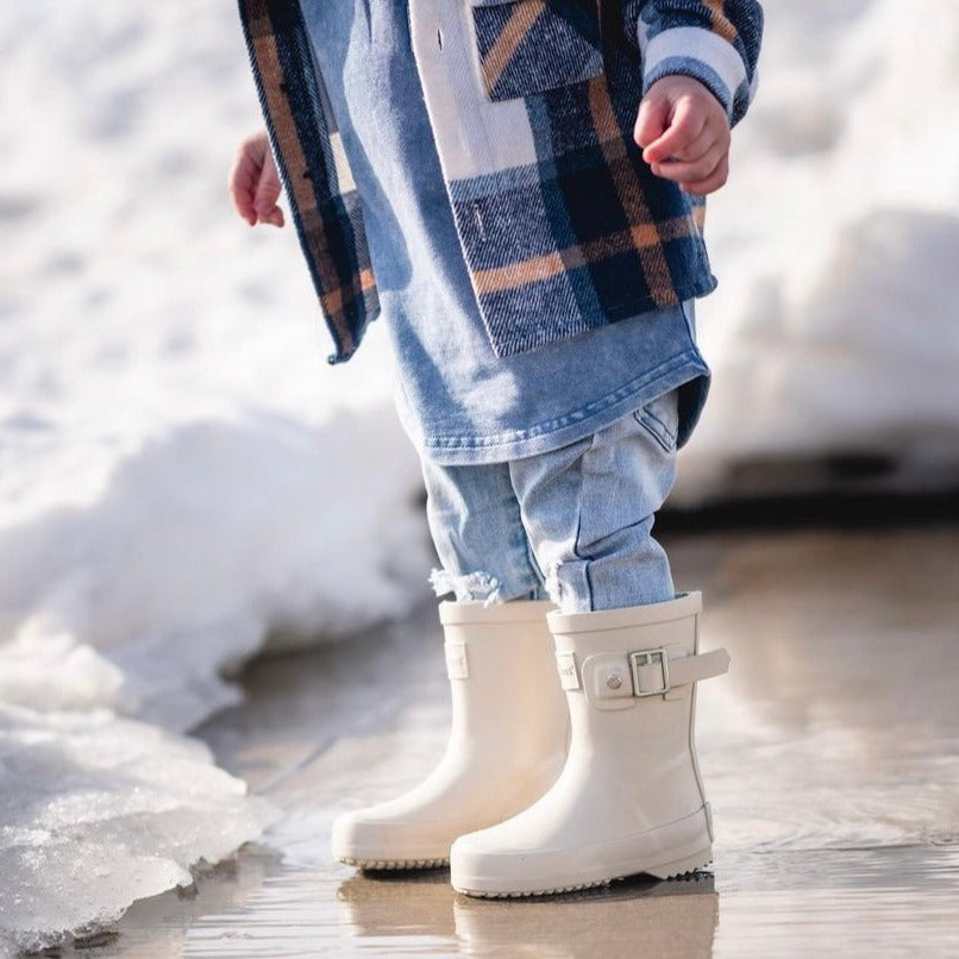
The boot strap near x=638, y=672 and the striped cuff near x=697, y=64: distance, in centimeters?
Looks like 37.5 cm.

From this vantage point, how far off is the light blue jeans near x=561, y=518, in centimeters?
156.4 cm or so.

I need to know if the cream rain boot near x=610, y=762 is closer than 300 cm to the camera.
Yes.

